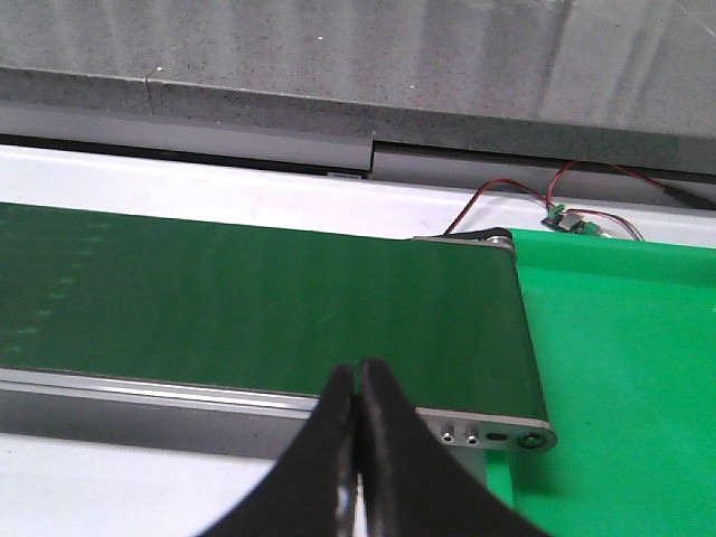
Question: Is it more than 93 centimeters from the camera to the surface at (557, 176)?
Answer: Nope

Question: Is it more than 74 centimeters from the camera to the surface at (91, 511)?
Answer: Nope

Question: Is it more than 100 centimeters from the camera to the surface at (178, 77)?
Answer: Nope

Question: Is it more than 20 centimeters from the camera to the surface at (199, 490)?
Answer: Yep

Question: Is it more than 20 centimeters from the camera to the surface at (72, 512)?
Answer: Yep

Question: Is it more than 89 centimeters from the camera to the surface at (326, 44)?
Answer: Nope

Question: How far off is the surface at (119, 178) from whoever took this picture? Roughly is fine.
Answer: 55 centimeters

